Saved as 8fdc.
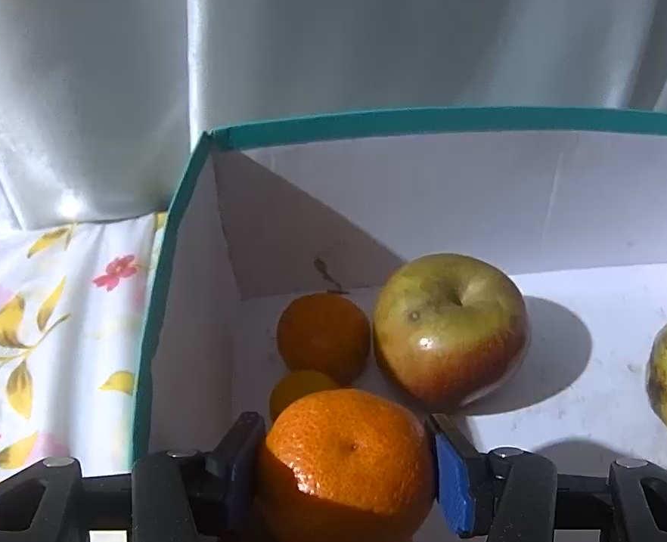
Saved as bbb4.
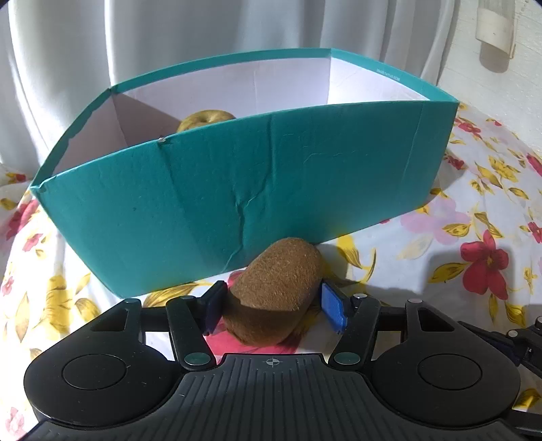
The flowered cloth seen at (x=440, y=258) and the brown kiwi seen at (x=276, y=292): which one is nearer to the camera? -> the brown kiwi
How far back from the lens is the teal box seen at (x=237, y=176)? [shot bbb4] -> about 120 millimeters
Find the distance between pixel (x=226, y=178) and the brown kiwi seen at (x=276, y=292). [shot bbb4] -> about 60 millimeters
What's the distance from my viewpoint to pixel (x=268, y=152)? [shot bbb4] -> about 115 millimeters
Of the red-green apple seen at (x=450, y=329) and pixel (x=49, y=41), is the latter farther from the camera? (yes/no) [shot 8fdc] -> yes
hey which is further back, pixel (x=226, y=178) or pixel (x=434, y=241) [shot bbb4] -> pixel (x=434, y=241)
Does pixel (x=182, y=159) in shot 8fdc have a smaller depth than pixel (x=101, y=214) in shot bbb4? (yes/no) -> no
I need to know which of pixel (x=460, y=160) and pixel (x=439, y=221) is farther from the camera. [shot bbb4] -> pixel (x=460, y=160)
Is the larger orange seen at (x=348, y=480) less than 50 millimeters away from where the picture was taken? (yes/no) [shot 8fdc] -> no
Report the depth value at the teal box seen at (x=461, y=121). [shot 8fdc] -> about 250 millimeters
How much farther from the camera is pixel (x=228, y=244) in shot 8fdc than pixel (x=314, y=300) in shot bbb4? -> 131 millimeters
